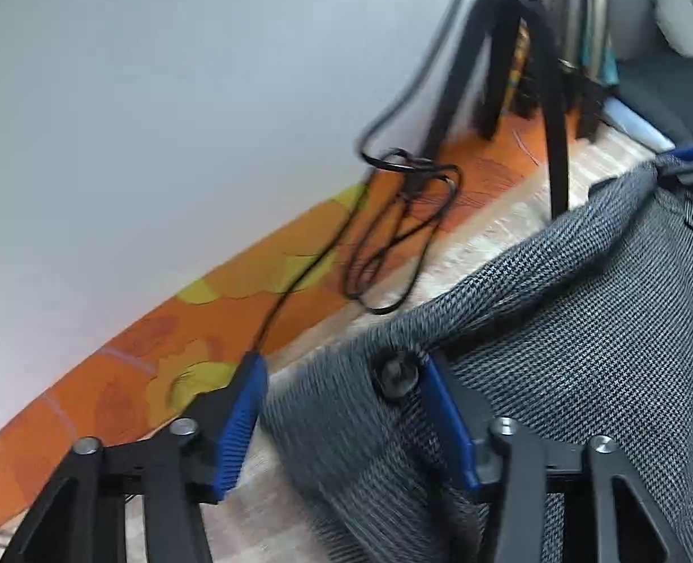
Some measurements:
**Which of the pants @ column 604, row 324 and the orange flowered sheet @ column 248, row 284 is the camera farther from?**
orange flowered sheet

**Which is closer: the surface at column 419, row 211, the black button @ column 398, row 375?**
black button @ column 398, row 375

**Report the depth value at the surface at column 523, row 376. [millimetres] Leave out the unit.**
125

**How far away does the surface at column 309, row 64 sit from the point where this was shot (millimetres)? Leave out the unit.**
155

